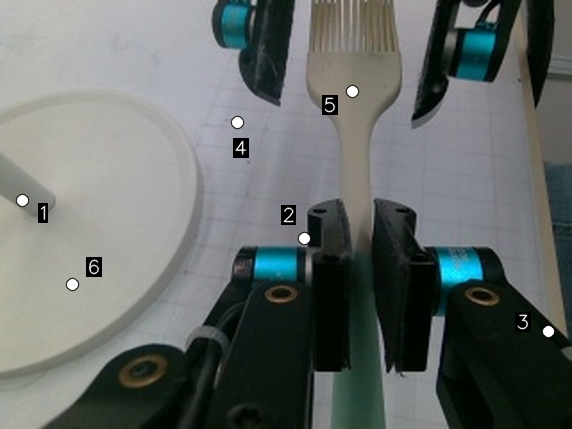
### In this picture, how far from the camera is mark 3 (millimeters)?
58

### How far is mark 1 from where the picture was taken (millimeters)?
253

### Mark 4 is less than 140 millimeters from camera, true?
No.

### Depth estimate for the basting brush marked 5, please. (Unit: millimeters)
107

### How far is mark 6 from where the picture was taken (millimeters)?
241

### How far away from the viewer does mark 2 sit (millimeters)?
250

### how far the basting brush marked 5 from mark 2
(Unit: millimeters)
152

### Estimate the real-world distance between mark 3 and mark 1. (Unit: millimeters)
283

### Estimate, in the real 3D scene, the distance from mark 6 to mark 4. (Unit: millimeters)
156

